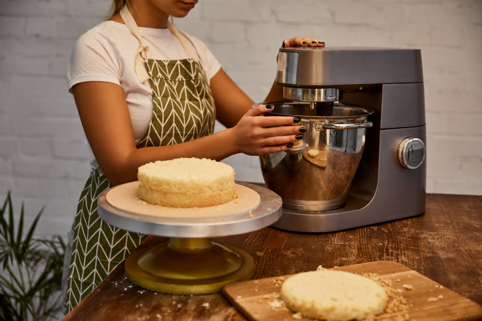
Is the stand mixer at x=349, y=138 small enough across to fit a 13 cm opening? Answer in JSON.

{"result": false}

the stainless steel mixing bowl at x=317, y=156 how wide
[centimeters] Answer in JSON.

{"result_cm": 23}

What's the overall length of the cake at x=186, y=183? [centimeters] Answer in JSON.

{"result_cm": 16}

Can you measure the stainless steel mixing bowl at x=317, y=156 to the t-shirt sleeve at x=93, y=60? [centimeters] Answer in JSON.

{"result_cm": 52}

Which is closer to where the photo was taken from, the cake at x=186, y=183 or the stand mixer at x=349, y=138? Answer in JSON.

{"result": "cake"}

